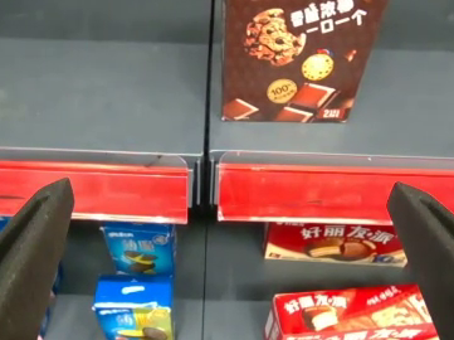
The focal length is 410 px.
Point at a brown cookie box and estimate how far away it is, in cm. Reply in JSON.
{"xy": [308, 49], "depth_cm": 26.6}
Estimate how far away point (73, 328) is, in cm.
59.5
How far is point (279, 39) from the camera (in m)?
0.259
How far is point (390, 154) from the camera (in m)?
0.293
